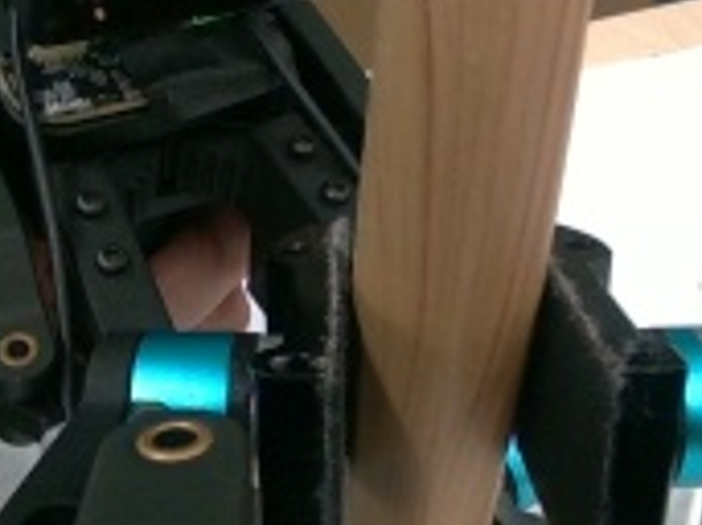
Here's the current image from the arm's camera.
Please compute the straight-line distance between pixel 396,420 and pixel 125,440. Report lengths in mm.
The actual distance between pixel 396,420 and pixel 125,440 is close to 33 mm.
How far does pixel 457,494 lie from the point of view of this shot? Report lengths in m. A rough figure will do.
The distance from the camera to pixel 457,494 is 0.10 m.
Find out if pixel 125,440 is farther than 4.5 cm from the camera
yep
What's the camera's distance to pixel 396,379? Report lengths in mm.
The camera is separated from pixel 396,379 by 89 mm.
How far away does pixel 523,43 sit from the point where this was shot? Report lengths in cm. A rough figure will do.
Measured from the camera, pixel 523,43 is 8 cm away.
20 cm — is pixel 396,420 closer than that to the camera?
yep
